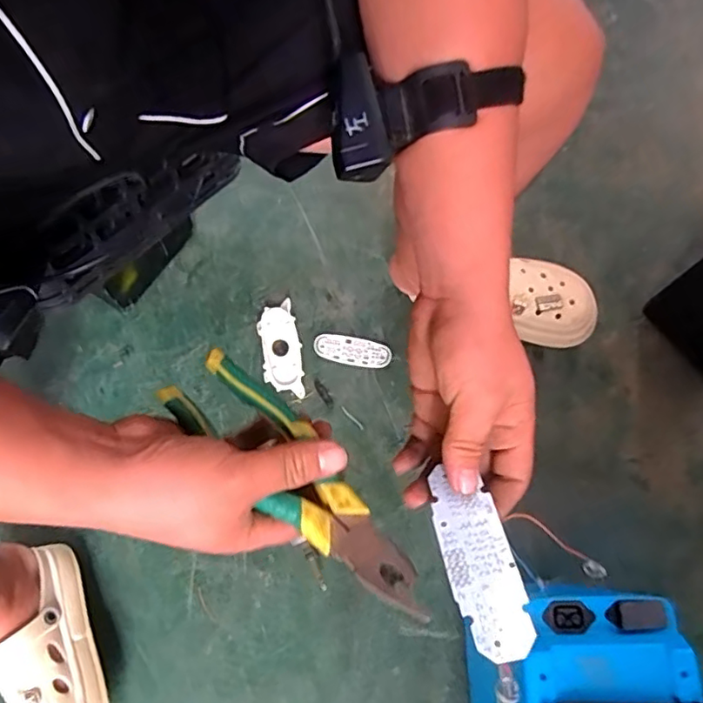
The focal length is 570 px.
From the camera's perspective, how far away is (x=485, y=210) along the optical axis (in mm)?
336

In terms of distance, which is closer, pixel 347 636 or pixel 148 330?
pixel 347 636

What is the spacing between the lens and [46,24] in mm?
276

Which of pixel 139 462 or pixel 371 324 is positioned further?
pixel 371 324

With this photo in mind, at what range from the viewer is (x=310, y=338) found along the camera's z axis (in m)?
0.87

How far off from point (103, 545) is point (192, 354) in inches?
11.36

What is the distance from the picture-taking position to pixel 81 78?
1.026 feet

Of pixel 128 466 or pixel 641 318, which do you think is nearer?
pixel 128 466

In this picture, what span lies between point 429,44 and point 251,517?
285 mm

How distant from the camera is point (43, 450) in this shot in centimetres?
28.5

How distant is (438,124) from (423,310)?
0.11 m

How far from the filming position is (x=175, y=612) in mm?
754

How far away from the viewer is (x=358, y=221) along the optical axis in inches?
36.62

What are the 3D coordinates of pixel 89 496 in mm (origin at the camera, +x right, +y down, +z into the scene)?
(-128, 71, 280)

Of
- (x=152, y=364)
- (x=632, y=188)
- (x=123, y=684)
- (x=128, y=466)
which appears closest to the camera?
(x=128, y=466)

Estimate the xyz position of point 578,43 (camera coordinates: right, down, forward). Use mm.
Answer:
(154, -209, 391)

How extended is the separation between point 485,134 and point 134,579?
2.319 ft

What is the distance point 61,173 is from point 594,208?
2.706 feet

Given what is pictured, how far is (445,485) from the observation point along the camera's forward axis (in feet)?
1.13

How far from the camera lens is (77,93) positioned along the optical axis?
32.1 centimetres

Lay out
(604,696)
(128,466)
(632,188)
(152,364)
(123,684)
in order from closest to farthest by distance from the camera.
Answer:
(128,466) → (604,696) → (123,684) → (152,364) → (632,188)

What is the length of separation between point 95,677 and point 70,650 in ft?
0.14

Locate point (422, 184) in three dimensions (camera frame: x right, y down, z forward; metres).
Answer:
(0.043, -0.100, 0.344)
